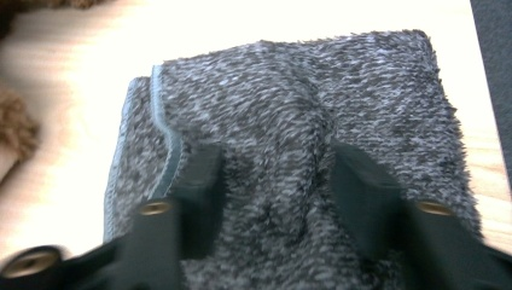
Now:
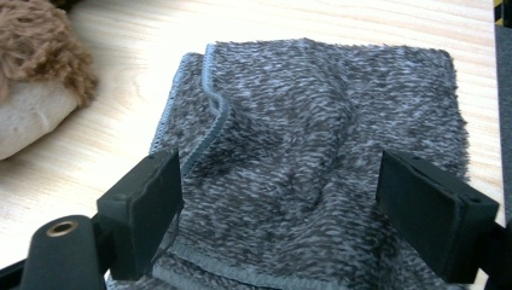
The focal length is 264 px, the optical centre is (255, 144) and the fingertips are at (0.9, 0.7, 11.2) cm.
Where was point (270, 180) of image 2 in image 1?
[245, 216]
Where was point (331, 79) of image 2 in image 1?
[296, 85]
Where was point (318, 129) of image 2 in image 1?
[289, 149]
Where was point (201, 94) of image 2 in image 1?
[154, 125]
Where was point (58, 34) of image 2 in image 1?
out of view
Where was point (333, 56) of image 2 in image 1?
[297, 55]
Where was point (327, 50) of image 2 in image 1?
[289, 50]
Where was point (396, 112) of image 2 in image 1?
[377, 110]
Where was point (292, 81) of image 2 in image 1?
[253, 95]
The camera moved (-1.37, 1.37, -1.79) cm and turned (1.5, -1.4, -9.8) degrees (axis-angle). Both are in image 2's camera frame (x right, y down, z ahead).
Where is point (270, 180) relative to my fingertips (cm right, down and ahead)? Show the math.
In image 1: (245, 216)
Lens distortion: small
Corrected for the turn = (245, 216) rotated by (-1.5, 1.4, 9.8) degrees = (239, 221)
Parallax in y = 221 - 180 = 41 px
Pixels from centre = 221 - 144 = 77 px
Depth = (focal length · move down - pixels from centre · move ahead) / parallax = (264 · 1.37 - 77 · (-1.79)) / 41 = (361.68 - (-137.83)) / 41 = 499.51 / 41 = 12.2 cm
Right of the camera = (x - centre x) · depth / focal length = (270 - 255) · 12.2 / 264 = 0.7 cm
Down from the camera = (y - centre y) · depth / focal length = (180 - 144) · 12.2 / 264 = 1.7 cm
From the fingertips = (right, down, depth) - fingertips = (0.7, 1.7, 12.2) - (0.9, 0.7, 11.2) = (-0.2, 1.0, 1.0) cm
Would closing now pinch that exact spot? maybe
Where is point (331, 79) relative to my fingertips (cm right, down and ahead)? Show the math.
In image 1: (296, 85)
Lens distortion: small
Corrected for the turn = (296, 85) rotated by (-1.5, 1.4, 9.8) degrees = (311, 100)
Parallax in y = 100 - 79 = 21 px
Pixels from centre = 100 - 144 = -44 px
Depth = (focal length · move down - pixels from centre · move ahead) / parallax = (264 · 1.37 - (-44) · (-1.79)) / 21 = (361.68 - 78.76) / 21 = 282.92 / 21 = 13.5 cm
Right of the camera = (x - centre x) · depth / focal length = (331 - 255) · 13.5 / 264 = 3.9 cm
Down from the camera = (y - centre y) · depth / focal length = (79 - 144) · 13.5 / 264 = -3.3 cm
From the fingertips = (right, down, depth) - fingertips = (3.9, -3.3, 13.5) - (0.9, 0.7, 11.2) = (3.0, -4.0, 2.3) cm
Would closing now pinch that exact spot? no
